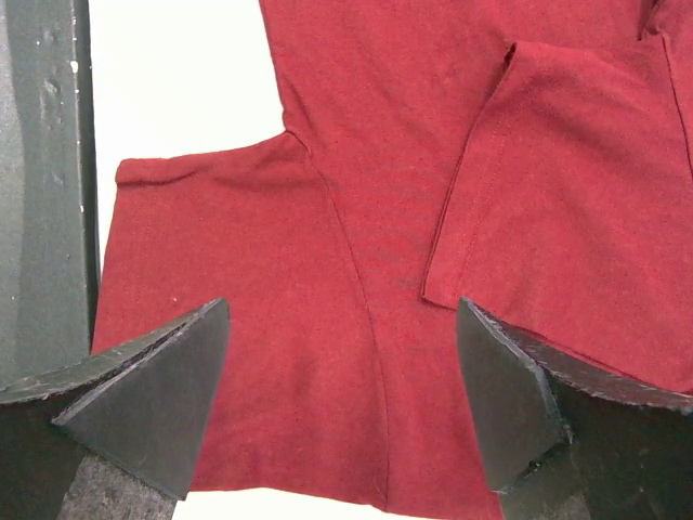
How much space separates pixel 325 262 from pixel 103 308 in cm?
12.6

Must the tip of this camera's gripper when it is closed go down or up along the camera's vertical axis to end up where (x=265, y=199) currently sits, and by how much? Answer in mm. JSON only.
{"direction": "up", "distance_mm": 52}

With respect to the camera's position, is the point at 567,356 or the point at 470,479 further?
the point at 470,479

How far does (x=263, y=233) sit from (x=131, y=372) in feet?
0.530

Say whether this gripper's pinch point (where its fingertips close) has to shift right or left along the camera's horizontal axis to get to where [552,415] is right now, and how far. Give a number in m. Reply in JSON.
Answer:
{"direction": "right", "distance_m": 0.041}

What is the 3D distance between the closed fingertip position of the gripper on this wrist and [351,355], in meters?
0.108

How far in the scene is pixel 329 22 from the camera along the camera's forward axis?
0.248 metres

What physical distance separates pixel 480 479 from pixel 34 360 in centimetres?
26.5

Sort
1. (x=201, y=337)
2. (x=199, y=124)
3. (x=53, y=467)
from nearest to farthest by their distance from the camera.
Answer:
(x=53, y=467) → (x=201, y=337) → (x=199, y=124)

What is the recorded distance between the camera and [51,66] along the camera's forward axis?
0.762ft

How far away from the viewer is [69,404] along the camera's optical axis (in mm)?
69

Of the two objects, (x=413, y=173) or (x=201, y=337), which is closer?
(x=201, y=337)

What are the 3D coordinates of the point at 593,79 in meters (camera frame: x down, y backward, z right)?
(-0.106, -0.251, 0.143)

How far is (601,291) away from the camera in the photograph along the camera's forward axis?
260 mm

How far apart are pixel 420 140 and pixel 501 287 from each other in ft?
0.331

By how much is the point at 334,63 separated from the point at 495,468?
0.735ft

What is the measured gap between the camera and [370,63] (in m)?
0.251

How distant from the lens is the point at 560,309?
0.256 meters

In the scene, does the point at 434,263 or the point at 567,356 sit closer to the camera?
the point at 567,356

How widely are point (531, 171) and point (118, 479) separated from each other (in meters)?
0.249

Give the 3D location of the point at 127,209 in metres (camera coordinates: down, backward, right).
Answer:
(-0.027, -0.236, -0.127)

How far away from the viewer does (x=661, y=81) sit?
26.2cm

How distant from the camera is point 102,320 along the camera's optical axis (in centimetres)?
23.4

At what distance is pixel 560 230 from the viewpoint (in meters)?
0.257

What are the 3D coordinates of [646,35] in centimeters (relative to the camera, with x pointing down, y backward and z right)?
(-13.9, -26.4, 18.3)

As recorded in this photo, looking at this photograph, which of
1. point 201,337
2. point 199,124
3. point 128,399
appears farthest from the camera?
point 199,124

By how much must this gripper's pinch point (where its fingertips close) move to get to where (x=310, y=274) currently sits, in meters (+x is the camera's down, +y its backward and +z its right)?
(-0.009, -0.098, -0.021)
